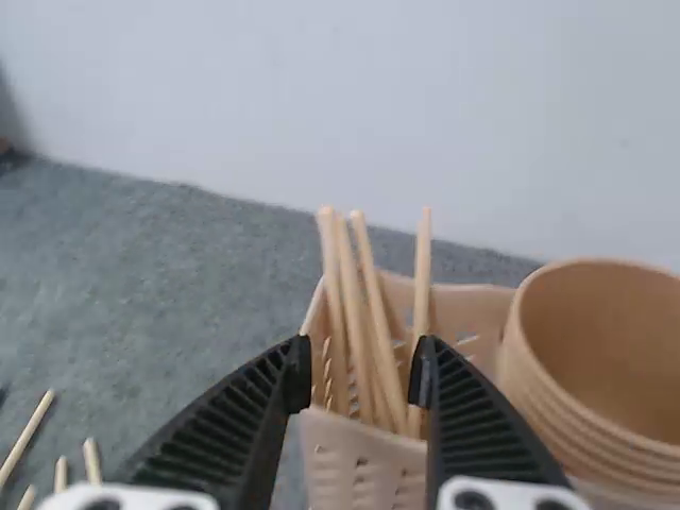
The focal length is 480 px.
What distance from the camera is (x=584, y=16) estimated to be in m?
0.330

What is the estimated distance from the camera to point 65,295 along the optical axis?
1.274 ft

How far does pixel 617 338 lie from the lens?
178mm

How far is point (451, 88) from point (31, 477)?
0.390m

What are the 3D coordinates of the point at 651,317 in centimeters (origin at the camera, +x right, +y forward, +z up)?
(10.5, 16.8, -2.2)

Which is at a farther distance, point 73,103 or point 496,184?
point 73,103

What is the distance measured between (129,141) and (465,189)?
0.351 m

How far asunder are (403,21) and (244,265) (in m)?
0.237

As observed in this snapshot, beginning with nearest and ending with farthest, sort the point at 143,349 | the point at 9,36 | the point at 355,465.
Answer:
the point at 355,465
the point at 143,349
the point at 9,36

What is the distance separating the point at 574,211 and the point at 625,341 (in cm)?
26.4

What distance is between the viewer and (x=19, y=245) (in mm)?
432

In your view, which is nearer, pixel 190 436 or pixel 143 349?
pixel 190 436

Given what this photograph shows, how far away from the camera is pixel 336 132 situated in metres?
0.433

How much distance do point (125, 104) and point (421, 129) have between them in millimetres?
296

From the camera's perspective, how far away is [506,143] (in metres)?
0.397

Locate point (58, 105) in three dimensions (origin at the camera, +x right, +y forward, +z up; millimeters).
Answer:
(-306, 504, 157)

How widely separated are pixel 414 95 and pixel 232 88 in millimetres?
167

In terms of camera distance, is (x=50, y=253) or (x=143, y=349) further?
(x=50, y=253)

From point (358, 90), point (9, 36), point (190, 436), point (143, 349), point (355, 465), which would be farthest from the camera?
point (9, 36)

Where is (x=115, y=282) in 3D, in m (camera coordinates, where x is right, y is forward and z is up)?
(-0.197, 0.402, -0.022)

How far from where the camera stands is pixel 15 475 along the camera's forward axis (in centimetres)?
28.1

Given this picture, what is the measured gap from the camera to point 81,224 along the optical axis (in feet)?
1.504

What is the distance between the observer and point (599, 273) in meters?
0.164
